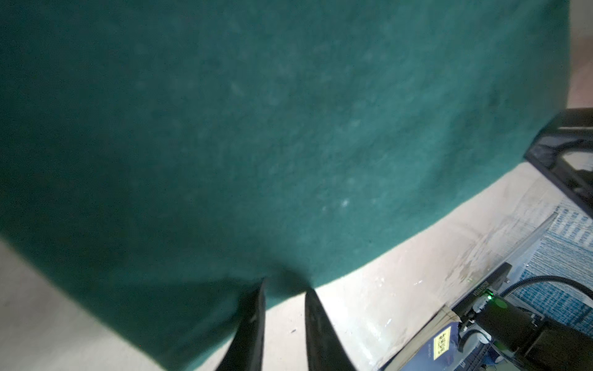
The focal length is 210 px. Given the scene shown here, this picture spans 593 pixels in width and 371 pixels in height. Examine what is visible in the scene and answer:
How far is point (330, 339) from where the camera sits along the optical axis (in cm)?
6.5

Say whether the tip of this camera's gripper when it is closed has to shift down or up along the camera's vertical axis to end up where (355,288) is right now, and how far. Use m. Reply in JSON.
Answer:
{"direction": "down", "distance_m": 0.025}

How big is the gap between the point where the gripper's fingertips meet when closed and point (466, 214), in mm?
204

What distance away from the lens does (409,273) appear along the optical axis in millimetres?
192

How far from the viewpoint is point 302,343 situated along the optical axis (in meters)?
0.152

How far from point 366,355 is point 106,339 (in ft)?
0.816

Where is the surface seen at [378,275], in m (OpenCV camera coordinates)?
(0.074, 0.071, 0.164)

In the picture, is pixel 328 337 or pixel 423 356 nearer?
pixel 328 337

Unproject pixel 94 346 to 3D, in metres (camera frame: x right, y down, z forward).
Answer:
(-0.073, 0.060, 0.080)

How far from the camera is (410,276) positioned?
19.7 centimetres

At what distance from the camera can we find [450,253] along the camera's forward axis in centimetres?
22.3

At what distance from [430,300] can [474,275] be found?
0.413ft

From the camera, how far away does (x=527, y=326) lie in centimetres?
30.8

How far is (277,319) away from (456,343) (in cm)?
40.7

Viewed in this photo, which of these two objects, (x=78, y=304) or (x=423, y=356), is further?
(x=423, y=356)

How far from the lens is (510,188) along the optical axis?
229 mm

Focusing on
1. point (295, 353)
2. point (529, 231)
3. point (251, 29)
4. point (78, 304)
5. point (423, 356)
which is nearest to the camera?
point (251, 29)

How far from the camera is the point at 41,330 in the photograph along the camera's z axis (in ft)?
0.225

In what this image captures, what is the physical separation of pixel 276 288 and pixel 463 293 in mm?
384

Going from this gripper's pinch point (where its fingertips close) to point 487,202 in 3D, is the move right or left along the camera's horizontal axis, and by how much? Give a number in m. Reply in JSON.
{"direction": "right", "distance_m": 0.208}

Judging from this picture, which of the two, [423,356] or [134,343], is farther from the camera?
[423,356]

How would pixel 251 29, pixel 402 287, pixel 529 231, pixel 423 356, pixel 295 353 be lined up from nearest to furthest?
pixel 251 29, pixel 295 353, pixel 402 287, pixel 423 356, pixel 529 231

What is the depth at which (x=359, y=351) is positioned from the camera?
0.213 meters

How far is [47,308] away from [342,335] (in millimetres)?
190

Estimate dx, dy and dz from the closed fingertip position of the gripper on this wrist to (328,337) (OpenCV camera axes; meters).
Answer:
(0.014, -0.004, -0.029)

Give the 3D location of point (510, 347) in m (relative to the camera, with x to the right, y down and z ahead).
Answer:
(0.332, 0.230, 0.306)
